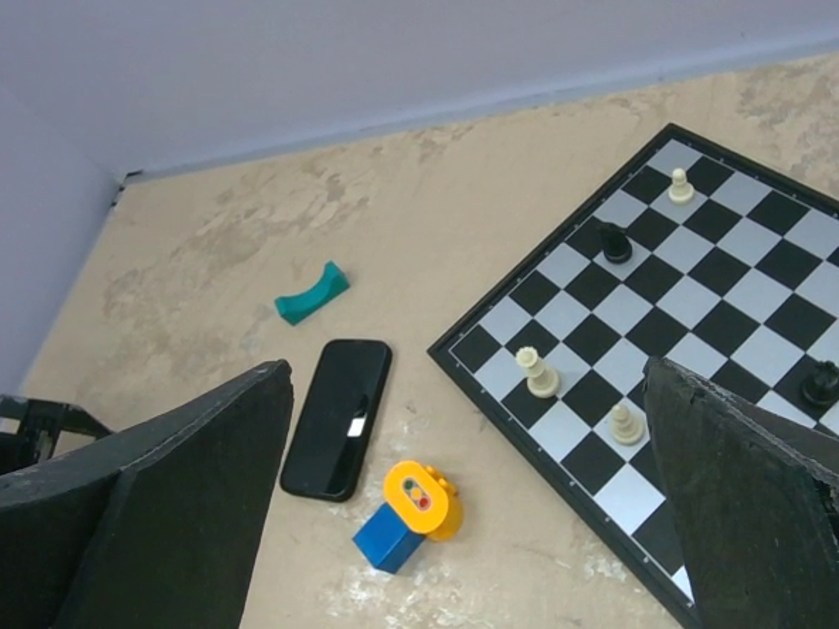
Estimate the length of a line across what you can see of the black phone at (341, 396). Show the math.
Physical span ~ 15.0 cm
Endpoints: (313, 498), (358, 339)
Span in pixels = sqrt((358 - 313)**2 + (498 - 339)**2) = 165 px
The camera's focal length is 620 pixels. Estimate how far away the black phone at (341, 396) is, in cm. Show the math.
Distance from the camera = focal length * physical span / span in pixels = 620 * 15.0 / 165 = 56.4 cm
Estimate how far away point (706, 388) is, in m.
0.122
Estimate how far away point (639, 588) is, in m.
0.414
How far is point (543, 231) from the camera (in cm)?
59.5
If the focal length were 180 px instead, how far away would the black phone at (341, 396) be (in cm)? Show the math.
Distance from the camera = focal length * physical span / span in pixels = 180 * 15.0 / 165 = 16.4 cm
